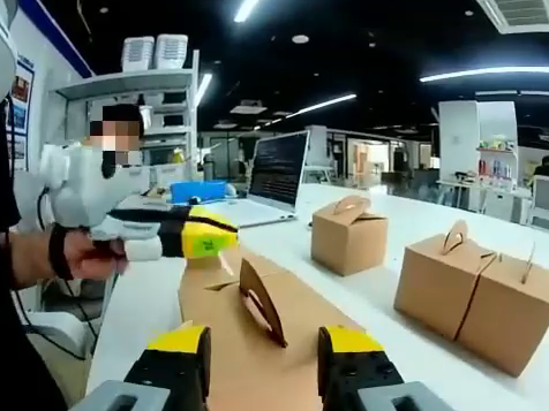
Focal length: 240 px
- Please tell me the depth of the spot at x=238, y=38 as seen from the camera. Roughly is fine. Reply in plain English.
- About 2840 mm from the camera.
- Which one's nearer, the chosen paper box at x=258, y=341 or the spot at x=260, y=192? Reply in plain English. If something is missing from the image, reply None.
- The chosen paper box at x=258, y=341, it seems.
- I'm trying to figure out if the spot at x=279, y=43 or the spot at x=419, y=39 is closer to the camera. Which? Reply in plain English.
- Going with the spot at x=419, y=39.
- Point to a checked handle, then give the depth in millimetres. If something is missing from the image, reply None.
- None
- Find any cut-out carry handle and give the pixel. If something is missing from the image, reply None.
- x=261, y=301
